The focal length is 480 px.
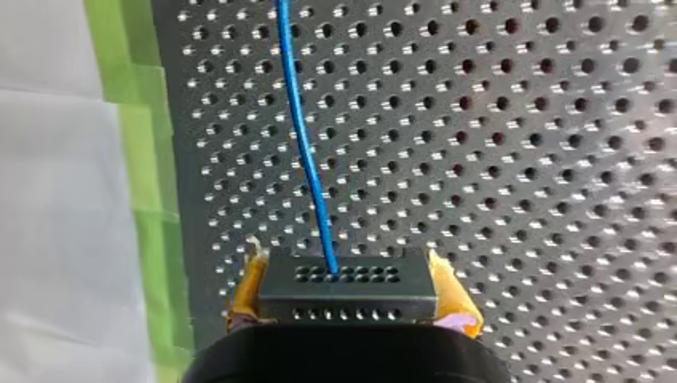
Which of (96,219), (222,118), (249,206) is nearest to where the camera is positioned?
(222,118)

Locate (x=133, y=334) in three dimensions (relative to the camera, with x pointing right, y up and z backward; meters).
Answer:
(-0.185, -0.115, -0.430)

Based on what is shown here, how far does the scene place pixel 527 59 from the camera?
25.5cm

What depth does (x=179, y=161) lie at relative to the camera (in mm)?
340

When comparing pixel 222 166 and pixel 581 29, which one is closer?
pixel 581 29

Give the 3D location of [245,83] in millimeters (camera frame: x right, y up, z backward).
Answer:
(-60, 77, -304)

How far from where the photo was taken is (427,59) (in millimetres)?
269

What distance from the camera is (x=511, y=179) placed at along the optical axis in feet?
0.927

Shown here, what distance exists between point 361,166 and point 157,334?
24.6 centimetres

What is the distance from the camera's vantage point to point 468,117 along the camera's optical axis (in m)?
0.275

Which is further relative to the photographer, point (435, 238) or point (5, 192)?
point (5, 192)

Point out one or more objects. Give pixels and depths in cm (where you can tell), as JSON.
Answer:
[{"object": "black connector", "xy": [347, 304], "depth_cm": 10.4}, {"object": "blue cable", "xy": [308, 150]}]

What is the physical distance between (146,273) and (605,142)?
1.117 ft

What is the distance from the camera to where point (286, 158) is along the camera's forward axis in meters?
0.316

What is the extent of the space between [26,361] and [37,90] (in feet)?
1.080

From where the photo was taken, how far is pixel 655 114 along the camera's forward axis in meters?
0.249

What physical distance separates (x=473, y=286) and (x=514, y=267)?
30 mm

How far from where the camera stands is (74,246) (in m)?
0.412
